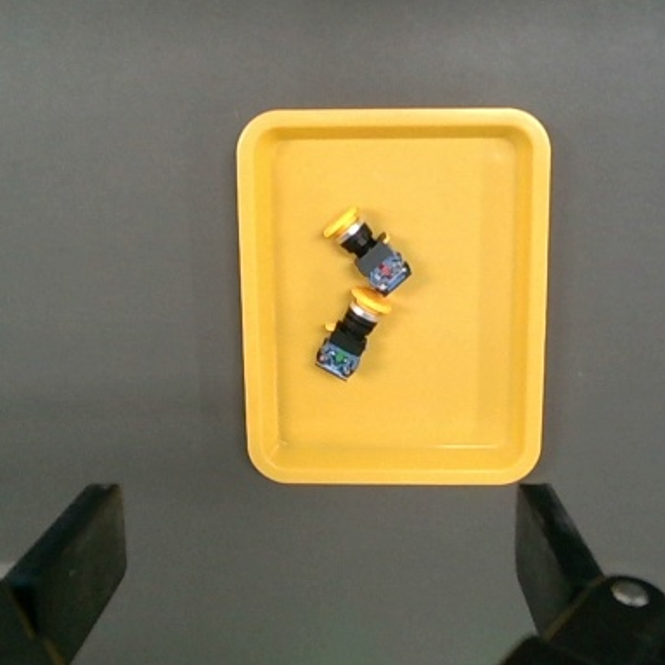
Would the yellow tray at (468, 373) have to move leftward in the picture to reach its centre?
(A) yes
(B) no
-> (A) yes
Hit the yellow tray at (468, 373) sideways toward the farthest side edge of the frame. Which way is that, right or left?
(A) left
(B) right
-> (A) left
